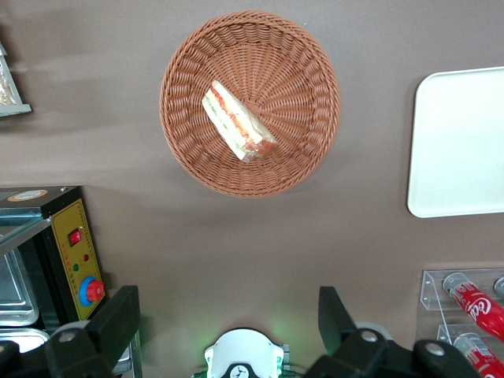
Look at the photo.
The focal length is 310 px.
**by how far is the basket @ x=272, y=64 above or below the gripper axis in the wrist cam image
Tell me briefly.**
The basket is 20.5 centimetres up.

**Robot self-check: advance 70 centimetres in gripper direction; still short of the basket? Yes or no?**
no

**Where is the basket left-right relative to the gripper fingers, and how far? Tell me briefly.**
Close to 4.4 centimetres to the right.

